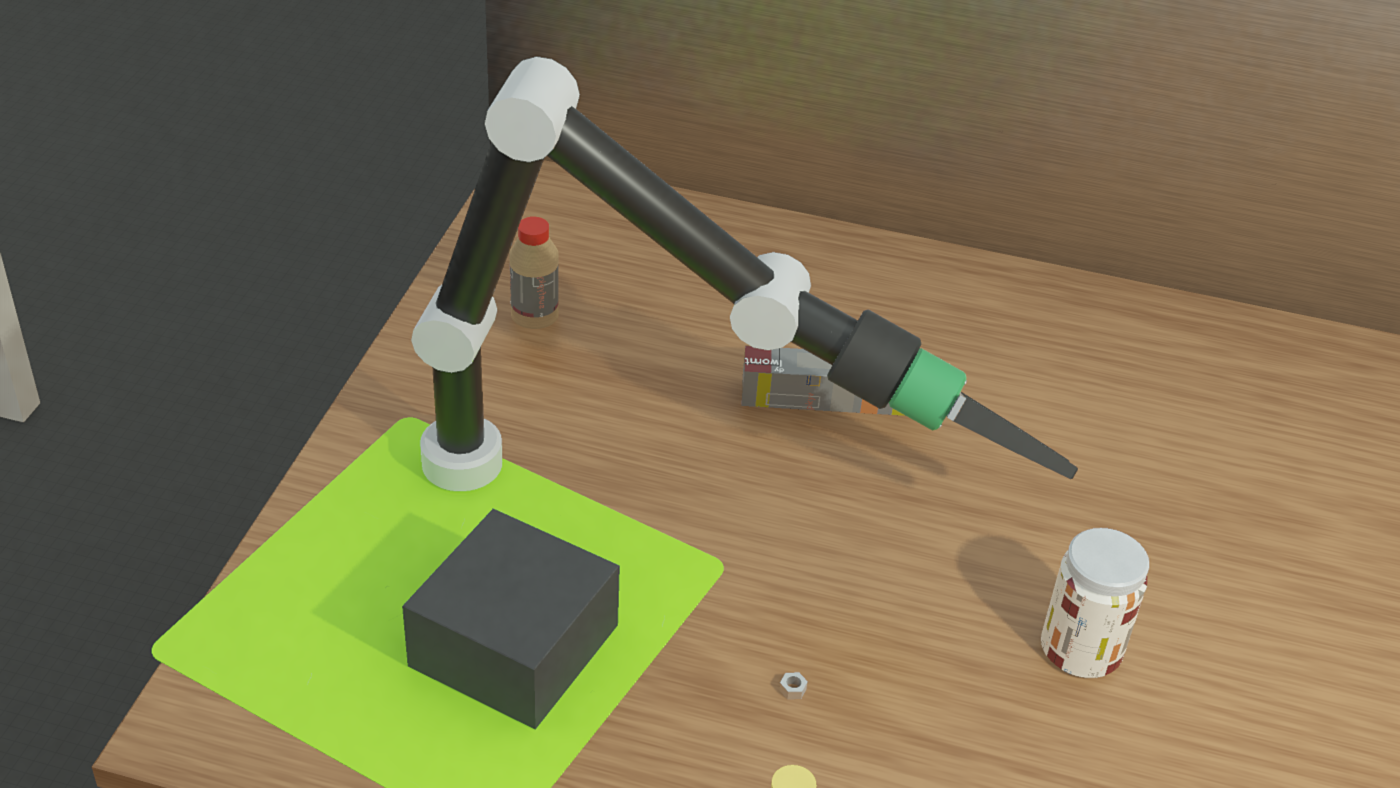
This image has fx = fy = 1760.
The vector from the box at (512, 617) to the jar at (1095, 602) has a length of 0.5 m.
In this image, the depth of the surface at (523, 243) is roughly 1.7 m.
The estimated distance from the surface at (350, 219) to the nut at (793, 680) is 1.9 m.
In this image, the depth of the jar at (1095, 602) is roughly 1.4 m.
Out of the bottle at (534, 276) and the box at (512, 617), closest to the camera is the box.
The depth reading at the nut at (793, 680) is 1.4 m.
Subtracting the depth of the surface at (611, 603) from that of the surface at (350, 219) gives 1.7 m.
